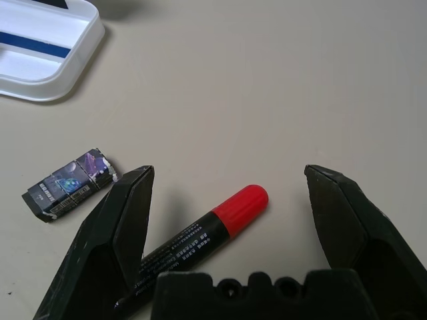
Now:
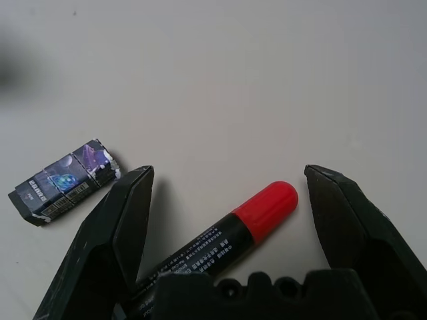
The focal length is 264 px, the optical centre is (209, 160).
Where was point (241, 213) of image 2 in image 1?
[218, 212]
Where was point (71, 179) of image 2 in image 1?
[75, 183]
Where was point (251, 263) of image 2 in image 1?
[228, 254]
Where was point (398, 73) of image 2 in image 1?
[364, 88]
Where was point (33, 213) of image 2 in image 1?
[43, 210]
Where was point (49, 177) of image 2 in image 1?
[56, 181]
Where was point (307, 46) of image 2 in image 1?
[284, 64]
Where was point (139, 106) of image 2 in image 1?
[134, 118]
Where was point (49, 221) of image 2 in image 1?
[55, 218]
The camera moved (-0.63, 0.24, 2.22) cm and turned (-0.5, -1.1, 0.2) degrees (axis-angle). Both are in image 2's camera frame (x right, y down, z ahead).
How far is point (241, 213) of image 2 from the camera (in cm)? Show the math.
In image 1: (218, 212)
Lens distortion: small
With the camera's turn undone = (218, 212) rotated by (0.5, 1.1, -0.2) degrees = (223, 210)
Parallax in x = 223 - 241 = -18 px
Pixels from centre = 223 - 209 = 14 px
Depth = (focal length * move right - pixels from centre * move ahead) / parallax = (264 * (-0.63) - 14 * 2.22) / (-18) = (-166.32 - 31.08) / (-18) = -197.4 / (-18) = 11.0 cm
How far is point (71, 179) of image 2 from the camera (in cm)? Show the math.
In image 1: (75, 183)
Lens distortion: small
With the camera's turn undone = (75, 183) rotated by (0.5, 1.1, -0.2) degrees = (81, 181)
Parallax in x = 81 - 71 = 10 px
Pixels from centre = 81 - 209 = -128 px
Depth = (focal length * move right - pixels from centre * move ahead) / parallax = (264 * (-0.63) - (-128) * 2.22) / 10 = (-166.32 - (-284.16)) / 10 = 117.84 / 10 = 11.8 cm
